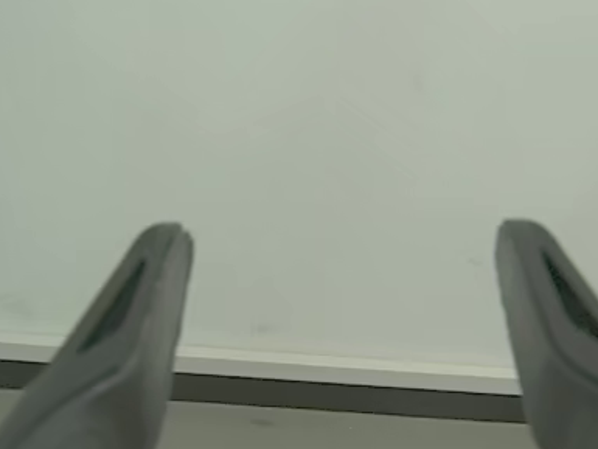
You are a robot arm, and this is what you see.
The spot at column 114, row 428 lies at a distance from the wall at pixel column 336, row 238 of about 64 cm.
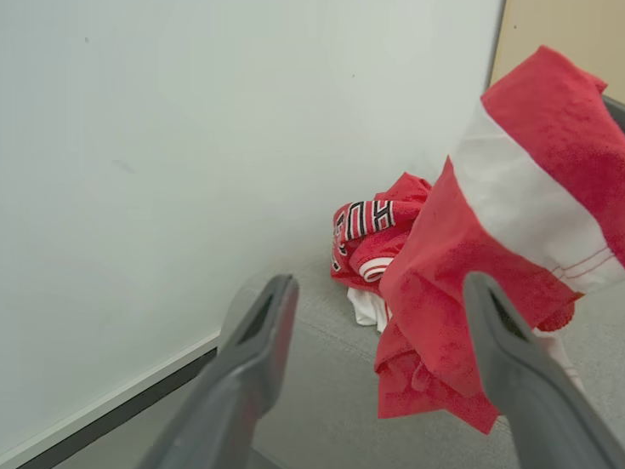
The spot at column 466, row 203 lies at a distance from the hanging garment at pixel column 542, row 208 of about 4 cm.
